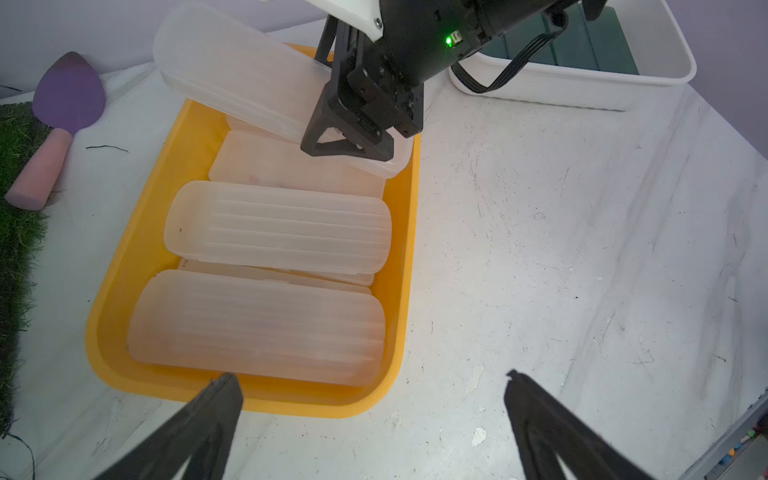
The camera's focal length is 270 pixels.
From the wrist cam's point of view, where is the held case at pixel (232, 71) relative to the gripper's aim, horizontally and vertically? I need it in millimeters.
122 mm left and 102 mm up

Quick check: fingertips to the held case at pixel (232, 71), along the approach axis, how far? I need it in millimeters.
198 mm

